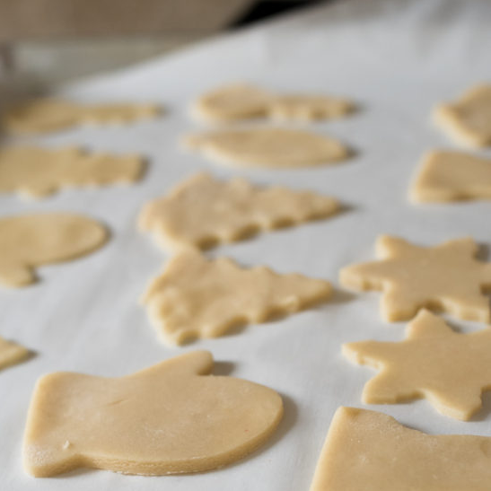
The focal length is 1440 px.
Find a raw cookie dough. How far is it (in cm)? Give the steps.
Location: (146, 420)
Endpoints: (25, 432), (283, 409)
Size in the image = √((283 − 25)² + (432 − 409)²) = 259 px
Physical size ≈ 8.6 cm
Distance from the camera = focal length × physical size ÷ size in the image = 1440 × 8.6 ÷ 259 = 47.8 cm
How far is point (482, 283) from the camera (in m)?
0.538
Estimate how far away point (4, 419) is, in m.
0.498
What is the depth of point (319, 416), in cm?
48.5
